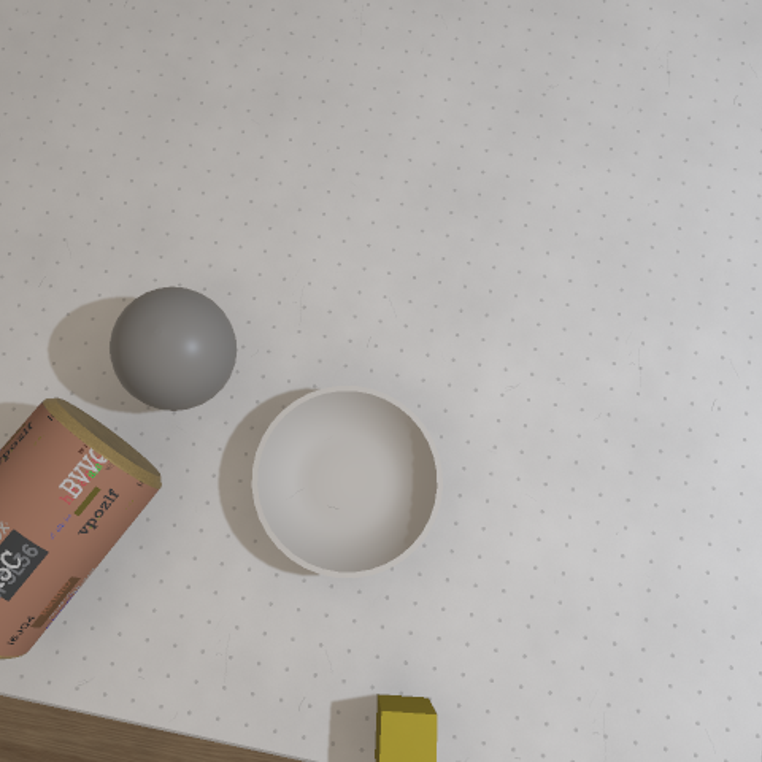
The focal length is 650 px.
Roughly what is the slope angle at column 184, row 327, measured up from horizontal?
23°
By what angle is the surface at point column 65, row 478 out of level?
14°
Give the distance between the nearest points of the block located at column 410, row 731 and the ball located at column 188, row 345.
17.8 cm
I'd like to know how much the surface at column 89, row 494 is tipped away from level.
35°
